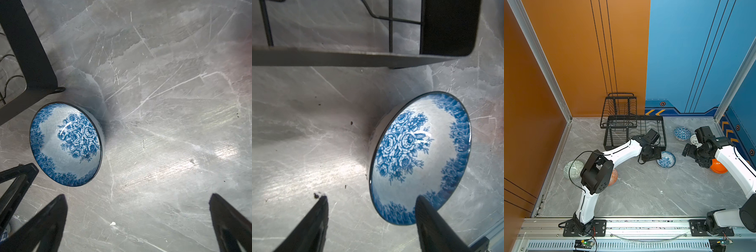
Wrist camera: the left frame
In the wrist camera, up or down from the end effector centerline, how far is the dish rack at (22, 45)? Use centimetres. Use a full sentence. Seen from the wrist camera, the dish rack at (22, 45) sits off the gripper axis vertically, at 8 cm up.
How far laterally do the gripper fingers have to travel to be aligned with the dish rack at (22, 45)? Use centimetres. Use a full sentence. In the left-right direction, the dish rack at (22, 45) is displaced from the claw by 15 cm to the left.
If the hand keeps moving straight where it points, how far until the fingertips are level with the dish rack at (22, 45)? Use centimetres. Use a full sentence. The forward offset of the dish rack at (22, 45) from the gripper's fingertips along the gripper's pointing direction is 15 cm.
